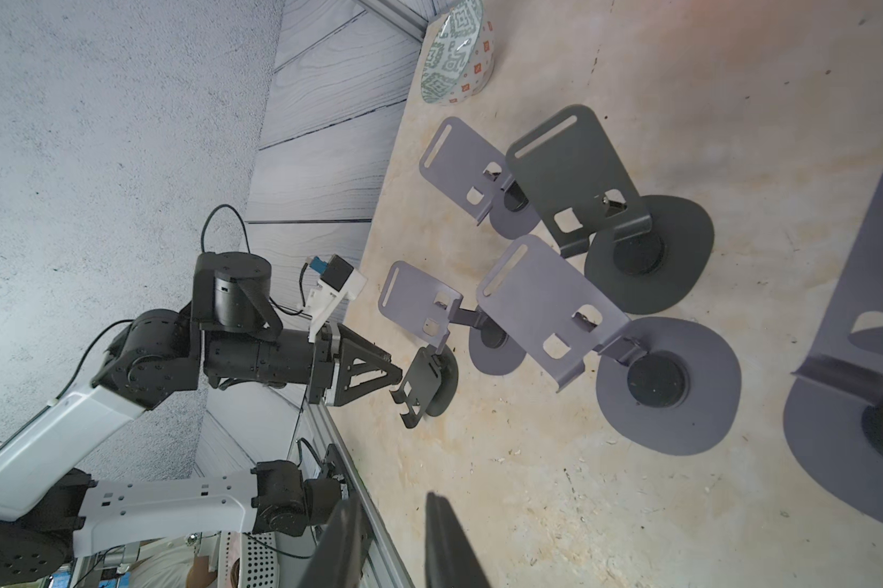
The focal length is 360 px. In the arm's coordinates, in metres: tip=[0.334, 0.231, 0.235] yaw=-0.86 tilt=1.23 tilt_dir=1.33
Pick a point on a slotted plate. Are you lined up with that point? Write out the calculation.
Slotted plate: at (535, 290)
Going straight down, the gripper lands at: (733, 491)
Offset right in the image ≈ -0.038 m
Offset up in the image ≈ 0.107 m
Image right, in the arm's axes = (cos(yaw), sin(yaw)) = (cos(-0.86), sin(-0.86)) = (0.652, -0.758)
Image up, in the arm's axes = (-sin(yaw), cos(yaw)) = (0.758, 0.652)
Move = offset right × image right + offset up × image up = -0.038 × (0.652, -0.758) + 0.107 × (0.758, 0.652) = (0.056, 0.099) m
New position = tip + move = (0.334, 0.231) + (0.056, 0.099) = (0.390, 0.330) m
Length of the move = √(0.056² + 0.099²) = 0.114 m
Lined up (within 0.02 m)? 0.114 ≥ 0.02, so no
